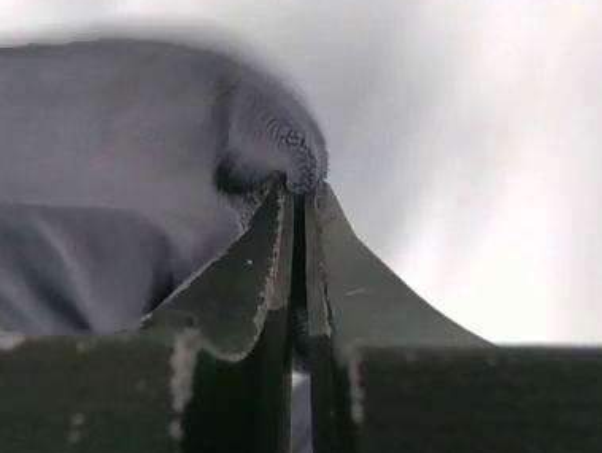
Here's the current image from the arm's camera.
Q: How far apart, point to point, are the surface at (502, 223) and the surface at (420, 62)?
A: Roughly 0.110 metres in a straight line.
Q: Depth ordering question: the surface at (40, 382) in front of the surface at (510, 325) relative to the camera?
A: yep
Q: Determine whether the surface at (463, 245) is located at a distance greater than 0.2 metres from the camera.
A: yep
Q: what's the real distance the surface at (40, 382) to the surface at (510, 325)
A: I get 0.334 metres.
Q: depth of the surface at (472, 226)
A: Somewhere near 0.356 metres.
